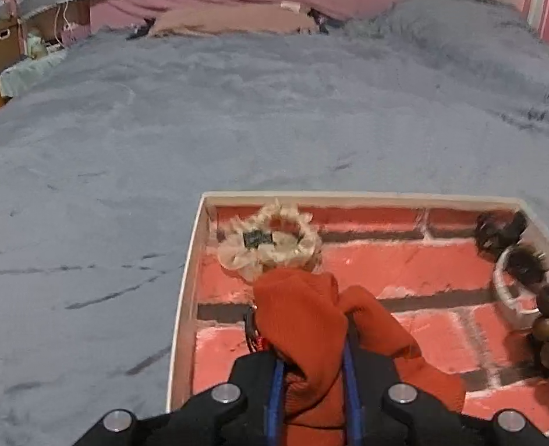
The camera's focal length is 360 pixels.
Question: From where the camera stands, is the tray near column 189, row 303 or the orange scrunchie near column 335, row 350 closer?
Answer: orange scrunchie

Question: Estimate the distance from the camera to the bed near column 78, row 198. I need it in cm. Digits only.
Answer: 36.7

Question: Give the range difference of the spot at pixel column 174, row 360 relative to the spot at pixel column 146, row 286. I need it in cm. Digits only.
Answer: -8.7

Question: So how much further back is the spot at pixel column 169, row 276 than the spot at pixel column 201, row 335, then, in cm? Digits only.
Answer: 4.5

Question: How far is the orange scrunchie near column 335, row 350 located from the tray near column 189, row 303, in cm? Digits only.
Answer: 16.5

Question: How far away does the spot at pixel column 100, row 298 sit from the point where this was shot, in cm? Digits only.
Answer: 25.9

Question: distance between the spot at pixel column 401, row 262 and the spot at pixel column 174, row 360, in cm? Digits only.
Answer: 20.5

